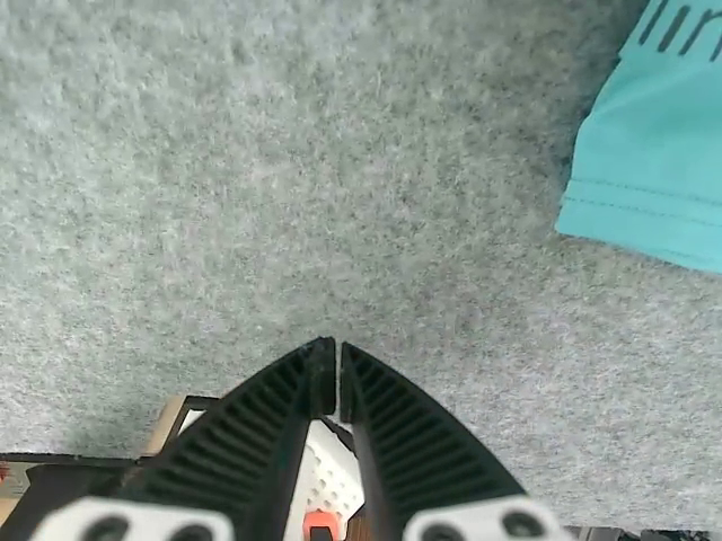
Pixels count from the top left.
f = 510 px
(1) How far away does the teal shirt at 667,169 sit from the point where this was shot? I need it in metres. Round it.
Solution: 0.15 metres
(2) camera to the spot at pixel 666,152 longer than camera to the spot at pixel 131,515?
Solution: yes
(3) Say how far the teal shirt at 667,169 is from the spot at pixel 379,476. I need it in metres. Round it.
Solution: 0.13 metres
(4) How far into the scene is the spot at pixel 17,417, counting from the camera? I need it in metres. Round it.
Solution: 0.27 metres
